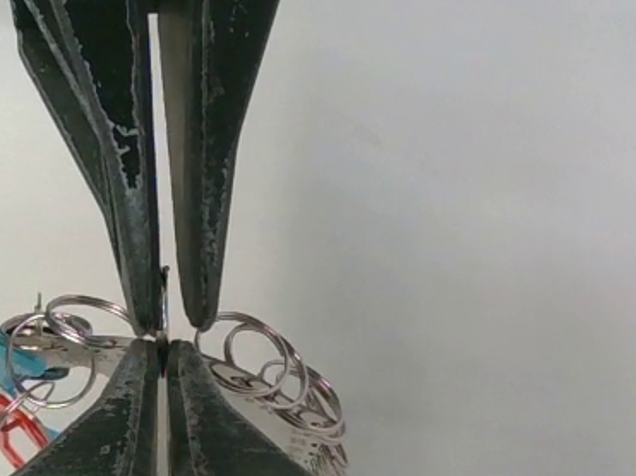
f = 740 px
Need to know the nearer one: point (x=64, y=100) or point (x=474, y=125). Point (x=64, y=100).
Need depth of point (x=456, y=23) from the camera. 19.8 inches.
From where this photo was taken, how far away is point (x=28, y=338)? 6.4 inches.
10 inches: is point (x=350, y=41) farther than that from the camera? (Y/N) Y.
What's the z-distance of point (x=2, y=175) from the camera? 13.6 inches.
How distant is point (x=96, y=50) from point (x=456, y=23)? 16.3 inches.
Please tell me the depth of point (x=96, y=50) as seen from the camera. 4.8 inches.
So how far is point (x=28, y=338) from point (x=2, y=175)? 8.2 inches.
